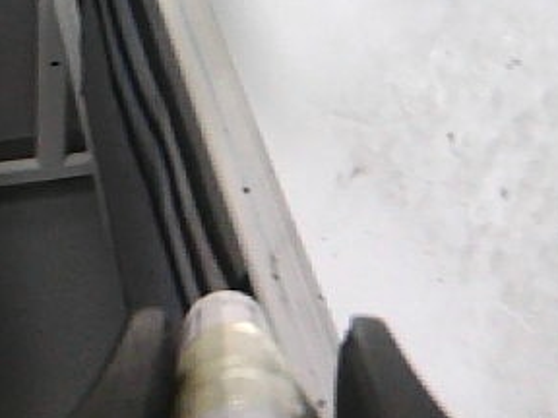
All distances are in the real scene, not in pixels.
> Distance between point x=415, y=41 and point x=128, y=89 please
33.5 cm
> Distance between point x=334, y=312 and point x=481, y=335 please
4.7 cm
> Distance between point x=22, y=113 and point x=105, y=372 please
114.0 cm
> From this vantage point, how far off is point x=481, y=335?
25.2 cm
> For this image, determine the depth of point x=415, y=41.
29.2 cm
